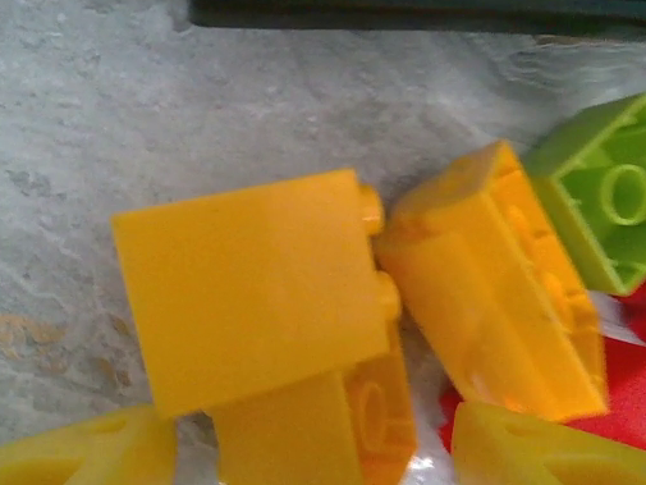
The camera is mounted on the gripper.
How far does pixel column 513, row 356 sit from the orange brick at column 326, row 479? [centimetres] Somewhere around 4 centimetres.
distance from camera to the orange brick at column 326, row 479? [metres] The depth is 0.09 metres.
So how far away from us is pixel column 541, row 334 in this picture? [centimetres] About 9 centimetres from the camera.
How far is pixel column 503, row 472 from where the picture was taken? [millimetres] 71 millimetres or so.
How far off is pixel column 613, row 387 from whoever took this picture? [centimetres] About 10 centimetres from the camera.
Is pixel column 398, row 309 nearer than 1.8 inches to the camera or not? No
